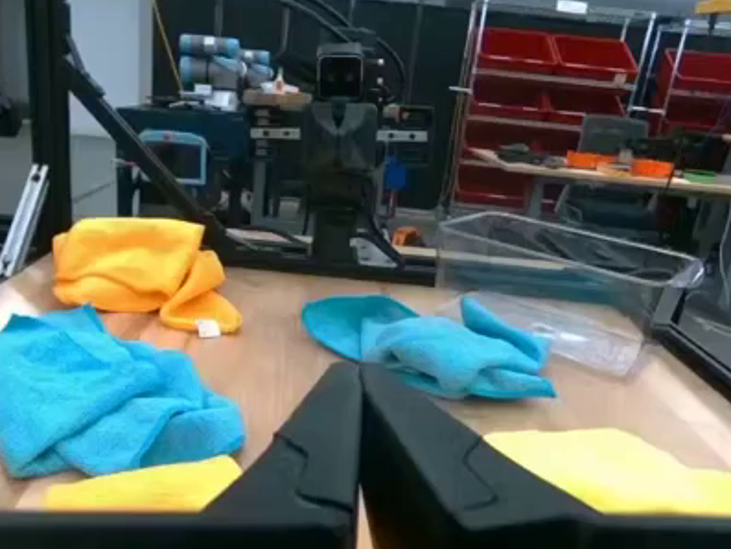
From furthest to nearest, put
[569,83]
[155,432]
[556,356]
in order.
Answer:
[569,83] → [556,356] → [155,432]

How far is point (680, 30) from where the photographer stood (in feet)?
13.528

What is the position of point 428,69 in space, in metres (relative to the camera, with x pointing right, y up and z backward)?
(0.390, 1.319, -3.934)

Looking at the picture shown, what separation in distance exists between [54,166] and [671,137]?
10.744 ft

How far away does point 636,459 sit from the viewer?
0.364 metres

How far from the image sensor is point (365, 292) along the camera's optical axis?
2.352 ft

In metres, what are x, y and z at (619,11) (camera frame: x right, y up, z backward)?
(1.605, 1.673, -4.014)

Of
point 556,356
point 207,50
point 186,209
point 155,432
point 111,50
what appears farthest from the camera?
point 111,50

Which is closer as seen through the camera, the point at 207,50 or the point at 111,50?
the point at 207,50

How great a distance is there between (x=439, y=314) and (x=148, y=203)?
7.212 ft

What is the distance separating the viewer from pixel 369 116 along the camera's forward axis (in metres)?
0.567

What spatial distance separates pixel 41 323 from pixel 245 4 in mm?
3593

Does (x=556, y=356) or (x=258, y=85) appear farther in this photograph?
(x=258, y=85)

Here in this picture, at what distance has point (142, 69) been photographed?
4.224 m

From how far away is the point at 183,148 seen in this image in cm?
247.4

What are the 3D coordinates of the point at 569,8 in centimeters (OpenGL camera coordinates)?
(127.7, 168.1, -394.7)

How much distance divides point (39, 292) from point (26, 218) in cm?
11.7

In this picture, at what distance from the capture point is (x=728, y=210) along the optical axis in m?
3.418

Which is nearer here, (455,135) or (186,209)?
(186,209)

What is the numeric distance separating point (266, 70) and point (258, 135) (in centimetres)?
58.6

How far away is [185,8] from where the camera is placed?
11.796 ft

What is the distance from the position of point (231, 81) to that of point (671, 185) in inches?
78.68

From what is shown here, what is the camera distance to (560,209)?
336.8 centimetres
